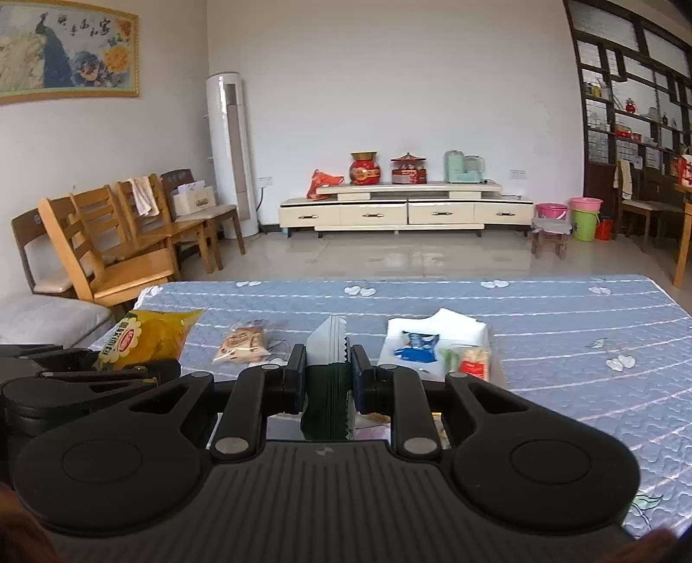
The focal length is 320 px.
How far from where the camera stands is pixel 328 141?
286.5cm

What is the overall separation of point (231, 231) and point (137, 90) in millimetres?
1611

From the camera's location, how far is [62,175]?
4.689 ft

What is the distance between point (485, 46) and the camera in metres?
2.171

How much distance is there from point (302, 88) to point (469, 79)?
155.8cm

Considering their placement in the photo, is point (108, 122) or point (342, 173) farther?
point (342, 173)

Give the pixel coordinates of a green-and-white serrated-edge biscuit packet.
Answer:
(328, 347)

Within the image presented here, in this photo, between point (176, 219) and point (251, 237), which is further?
point (251, 237)

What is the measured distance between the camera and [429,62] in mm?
2368

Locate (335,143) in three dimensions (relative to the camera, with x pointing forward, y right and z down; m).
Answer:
(2.855, 0.073, -1.206)

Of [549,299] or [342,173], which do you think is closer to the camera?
[549,299]

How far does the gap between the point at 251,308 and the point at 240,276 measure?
5.626 feet

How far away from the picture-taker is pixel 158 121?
2.228 metres

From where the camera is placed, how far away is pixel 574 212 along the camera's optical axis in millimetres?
2364

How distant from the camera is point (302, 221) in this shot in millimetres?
2989

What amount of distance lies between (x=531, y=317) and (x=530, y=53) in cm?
308.0

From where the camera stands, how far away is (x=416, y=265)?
225.5 cm

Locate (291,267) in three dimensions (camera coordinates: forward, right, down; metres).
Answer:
(2.419, -0.271, -0.041)
